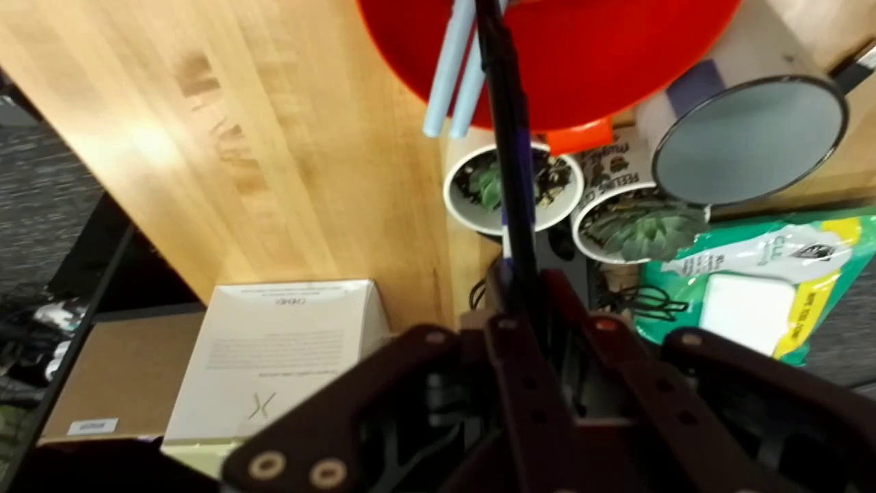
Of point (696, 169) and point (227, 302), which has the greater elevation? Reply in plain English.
Point (696, 169) is higher.

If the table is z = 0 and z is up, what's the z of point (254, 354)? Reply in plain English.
Its height is 0.075 m.

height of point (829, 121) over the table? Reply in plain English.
It's 0.097 m up.

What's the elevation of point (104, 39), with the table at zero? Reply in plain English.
It's 0.000 m up.

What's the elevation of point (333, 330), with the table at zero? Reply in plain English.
It's 0.052 m up.

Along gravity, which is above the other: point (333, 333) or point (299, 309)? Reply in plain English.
Point (333, 333) is higher.

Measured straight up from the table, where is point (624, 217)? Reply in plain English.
Its height is 0.058 m.

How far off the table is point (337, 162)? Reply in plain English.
Its height is 0.000 m.

